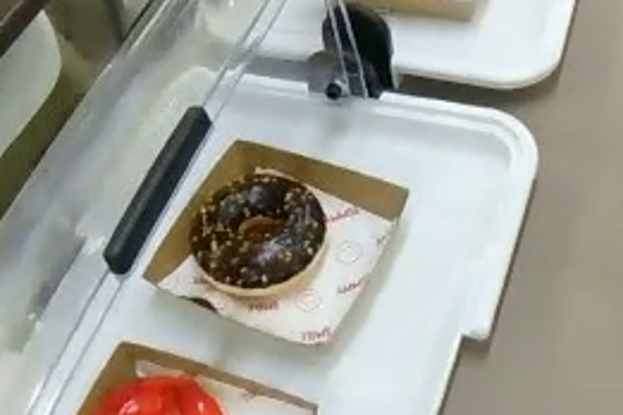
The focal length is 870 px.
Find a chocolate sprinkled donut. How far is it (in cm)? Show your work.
Position in the image: (261, 227)
Edge pixels: (201, 270), (314, 195)
Size in the image = sqrt((314 - 201)^2 + (270 - 195)^2) = 136 px
Real size ≈ 9.3 cm
Depth = focal length * real size / size in the image = 870 * 9.3 / 136 = 59.5 cm
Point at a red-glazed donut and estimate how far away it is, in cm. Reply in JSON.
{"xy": [151, 411], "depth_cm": 50.1}
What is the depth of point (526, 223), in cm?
58.9
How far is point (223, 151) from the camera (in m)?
0.64
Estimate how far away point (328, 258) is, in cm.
57.7
